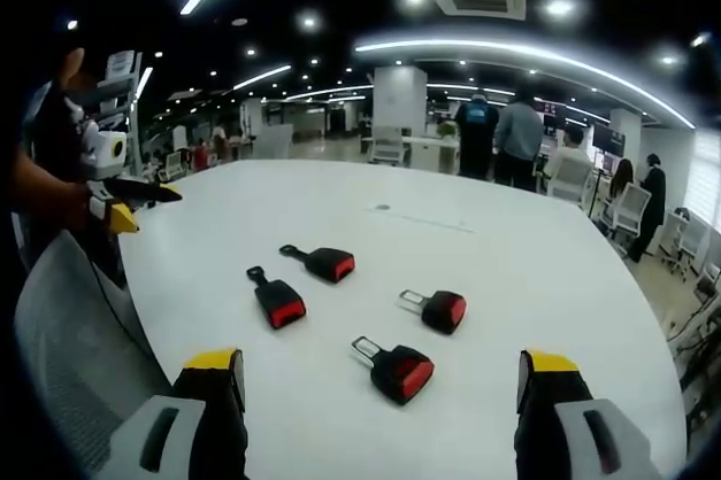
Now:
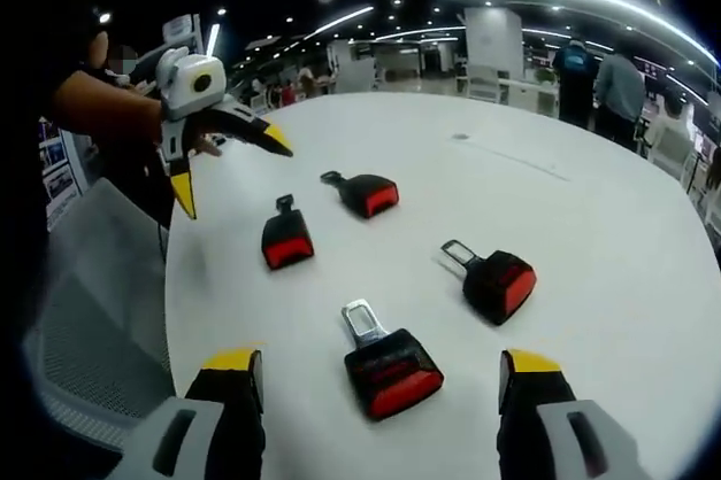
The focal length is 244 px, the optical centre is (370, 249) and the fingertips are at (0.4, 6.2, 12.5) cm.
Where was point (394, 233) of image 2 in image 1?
[359, 291]
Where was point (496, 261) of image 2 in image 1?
[439, 297]
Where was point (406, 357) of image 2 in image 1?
[411, 357]
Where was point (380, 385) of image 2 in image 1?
[402, 376]
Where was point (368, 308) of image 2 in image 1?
[368, 339]
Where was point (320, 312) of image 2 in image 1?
[330, 353]
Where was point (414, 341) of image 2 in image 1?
[410, 349]
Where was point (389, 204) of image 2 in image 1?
[349, 271]
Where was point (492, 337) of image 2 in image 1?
[449, 340]
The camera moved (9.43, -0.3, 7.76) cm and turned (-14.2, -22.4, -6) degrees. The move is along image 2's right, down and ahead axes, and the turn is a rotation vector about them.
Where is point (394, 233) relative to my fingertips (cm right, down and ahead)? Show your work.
Match in image 1: (359, 291)
Lens distortion: small
Without the rotation = (359, 291) rotated by (14.2, 22.4, 6) degrees = (456, 234)
Disparity in x = 456 - 394 = 62 px
Pixels from centre = 456 - 370 = 86 px
Depth = (focal length * move right - pixels from centre * move ahead) / disparity = (244 * 9.43 - 86 * 7.76) / 62 = (2300.92 - 667.36) / 62 = 1633.56 / 62 = 26.3 cm
Right of the camera = (x - centre x) * depth / focal length = (394 - 370) * 26.3 / 244 = 2.6 cm
Down from the camera = (y - centre y) * depth / focal length = (233 - 249) * 26.3 / 244 = -1.7 cm
Offset = (right, down, depth) - fingertips = (2.6, -1.7, 26.3) - (0.4, 6.2, 12.5) = (2.2, -7.9, 13.8) cm
Between the fingers? no
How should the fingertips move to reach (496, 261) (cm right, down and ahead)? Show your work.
Match in image 1: (439, 297)
Lens distortion: too large to triangulate
Depth by eye ≈ 17.8 cm
Right of the camera ≈ 10.1 cm
Down from the camera ≈ 0.9 cm
Offset = (right, down, depth) - fingertips = (10.1, 0.9, 17.8) - (0.4, 6.2, 12.5) = (9.7, -5.3, 5.3) cm
Between the fingers? no
